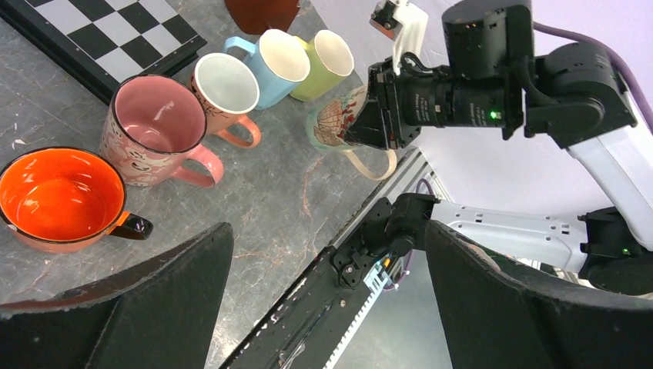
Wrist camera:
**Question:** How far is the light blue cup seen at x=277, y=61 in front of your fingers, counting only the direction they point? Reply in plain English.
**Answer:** It's 344 millimetres.

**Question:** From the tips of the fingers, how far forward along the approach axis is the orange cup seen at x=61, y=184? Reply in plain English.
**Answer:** I'd say 139 millimetres.

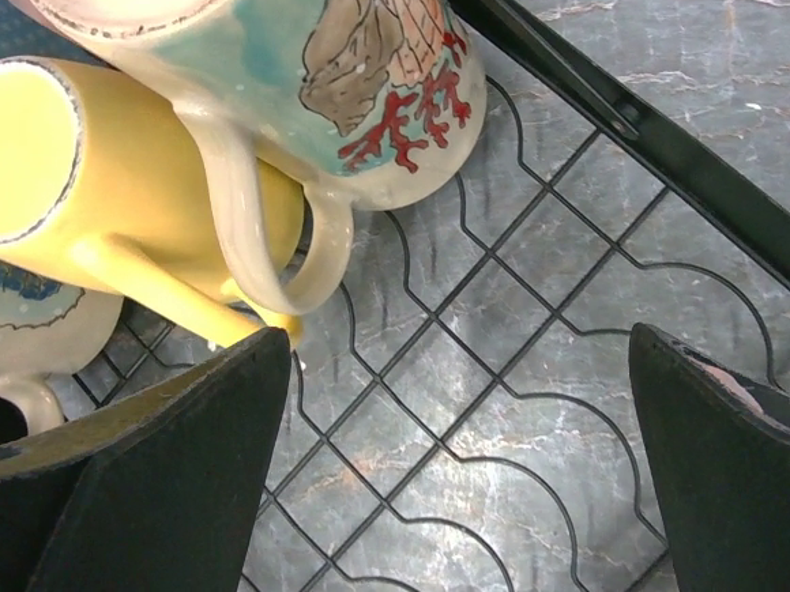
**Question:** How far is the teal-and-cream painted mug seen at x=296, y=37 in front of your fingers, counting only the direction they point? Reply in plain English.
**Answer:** It's 43 millimetres.

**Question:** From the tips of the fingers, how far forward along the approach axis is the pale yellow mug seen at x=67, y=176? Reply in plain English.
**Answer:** I'd say 42 millimetres.

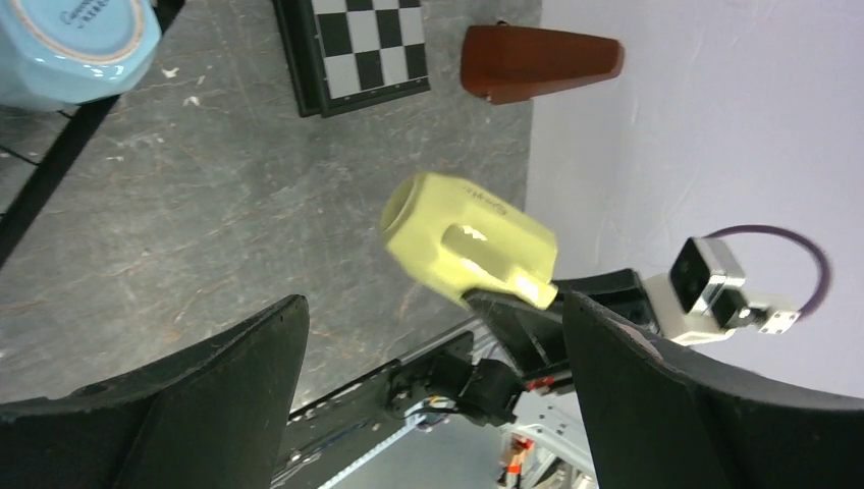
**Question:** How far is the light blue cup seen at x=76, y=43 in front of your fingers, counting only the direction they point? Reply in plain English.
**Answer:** It's 107 millimetres.

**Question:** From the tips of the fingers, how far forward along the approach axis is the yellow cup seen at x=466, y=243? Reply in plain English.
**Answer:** I'd say 101 millimetres.

